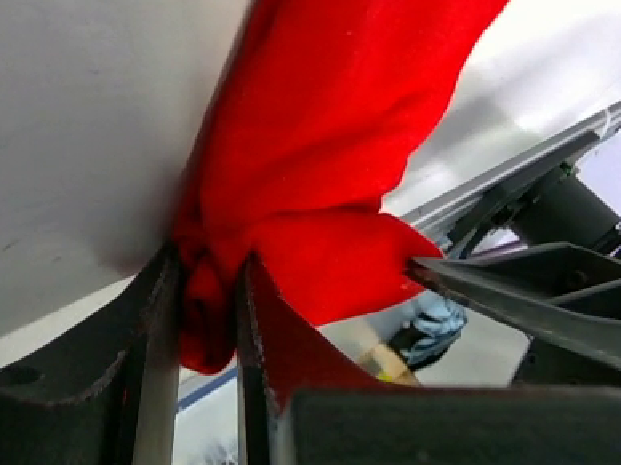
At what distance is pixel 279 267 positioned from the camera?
0.15m

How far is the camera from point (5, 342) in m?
0.13

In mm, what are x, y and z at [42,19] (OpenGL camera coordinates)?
(-32, 25, -69)

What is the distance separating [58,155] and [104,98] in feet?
0.04

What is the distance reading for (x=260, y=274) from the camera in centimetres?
12.4

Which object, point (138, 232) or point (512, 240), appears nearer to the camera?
point (138, 232)

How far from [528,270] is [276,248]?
96mm

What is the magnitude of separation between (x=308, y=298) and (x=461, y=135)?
128 millimetres

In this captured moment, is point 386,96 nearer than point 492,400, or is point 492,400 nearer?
point 492,400

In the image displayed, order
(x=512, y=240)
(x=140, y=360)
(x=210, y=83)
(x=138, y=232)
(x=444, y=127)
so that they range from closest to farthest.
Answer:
(x=140, y=360) → (x=210, y=83) → (x=138, y=232) → (x=444, y=127) → (x=512, y=240)

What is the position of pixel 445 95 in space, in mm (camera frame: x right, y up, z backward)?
(34, 35, -160)

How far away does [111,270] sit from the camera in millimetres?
137

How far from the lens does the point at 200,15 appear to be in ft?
0.29

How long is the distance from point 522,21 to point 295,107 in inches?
4.46

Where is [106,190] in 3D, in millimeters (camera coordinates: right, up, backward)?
(-37, 7, -109)

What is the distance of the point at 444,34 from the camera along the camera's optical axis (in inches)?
5.27

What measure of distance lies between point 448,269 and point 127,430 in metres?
0.12

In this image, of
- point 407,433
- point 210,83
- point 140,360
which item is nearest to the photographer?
point 407,433

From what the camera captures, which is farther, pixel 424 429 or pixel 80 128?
pixel 80 128

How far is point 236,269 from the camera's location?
0.14 metres

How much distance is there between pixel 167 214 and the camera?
0.14 metres

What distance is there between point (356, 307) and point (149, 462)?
0.10 metres

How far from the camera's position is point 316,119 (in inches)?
4.78
